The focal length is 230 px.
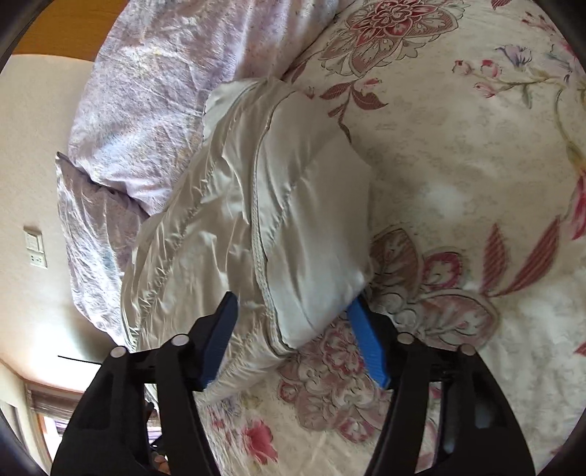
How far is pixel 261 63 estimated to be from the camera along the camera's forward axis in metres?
0.189
